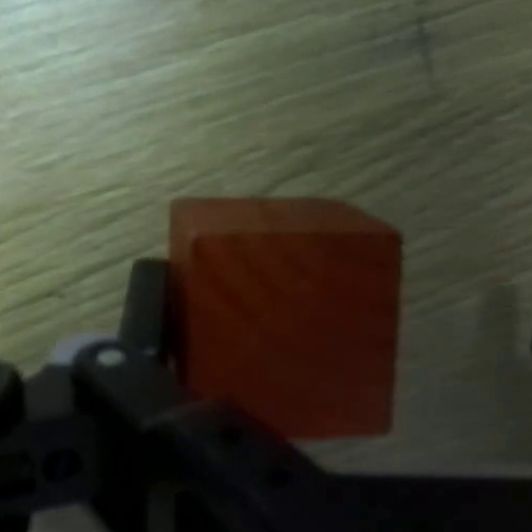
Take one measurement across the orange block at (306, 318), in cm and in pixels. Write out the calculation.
Actual size ≈ 3.9 cm
Edges: (177, 318), (399, 318)
Size in pixels = 399 - 177 = 222 px
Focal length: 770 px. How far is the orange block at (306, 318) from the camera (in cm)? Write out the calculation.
Depth = focal length × actual size / size in pixels = 770 × 3.9 / 222 = 13.5 cm
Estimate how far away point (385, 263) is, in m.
0.136
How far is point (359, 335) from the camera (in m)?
0.137
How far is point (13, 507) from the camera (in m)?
0.115
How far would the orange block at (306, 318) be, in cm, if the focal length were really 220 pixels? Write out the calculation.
Depth = focal length × actual size / size in pixels = 220 × 3.9 / 222 = 3.9 cm
